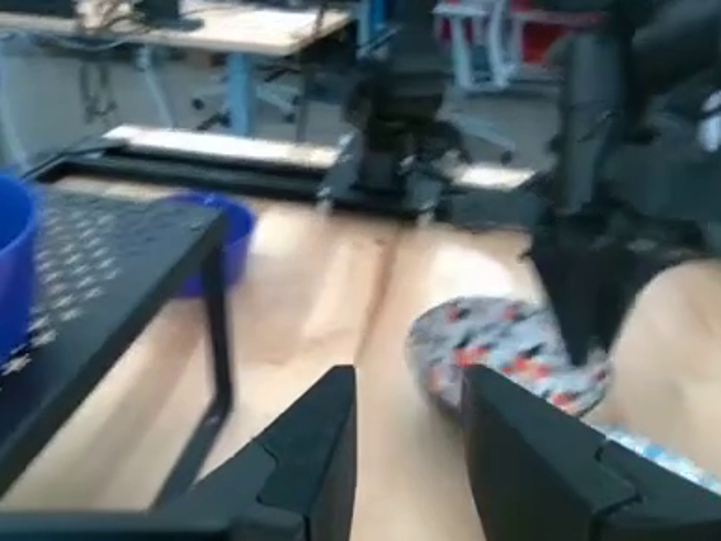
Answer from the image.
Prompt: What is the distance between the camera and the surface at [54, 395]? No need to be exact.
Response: 20 cm.

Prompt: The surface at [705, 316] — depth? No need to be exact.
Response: 52 cm.

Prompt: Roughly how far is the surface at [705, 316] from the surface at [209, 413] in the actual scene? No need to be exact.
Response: 43 cm.

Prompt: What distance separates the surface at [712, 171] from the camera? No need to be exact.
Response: 31 cm.

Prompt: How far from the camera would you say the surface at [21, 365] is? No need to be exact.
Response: 21 cm.

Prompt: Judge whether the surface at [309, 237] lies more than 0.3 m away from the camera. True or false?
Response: True.

